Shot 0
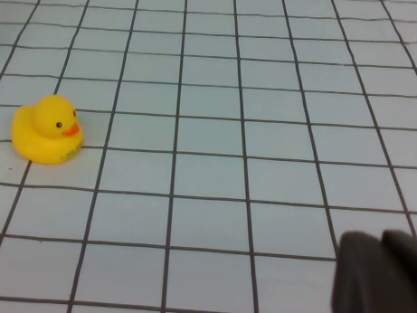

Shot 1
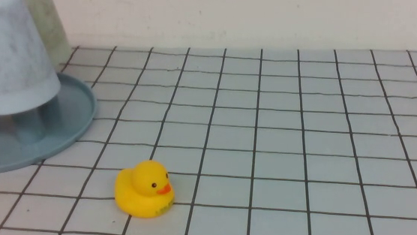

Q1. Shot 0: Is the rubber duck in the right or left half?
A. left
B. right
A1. A

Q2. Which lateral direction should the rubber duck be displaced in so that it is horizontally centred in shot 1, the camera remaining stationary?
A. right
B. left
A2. A

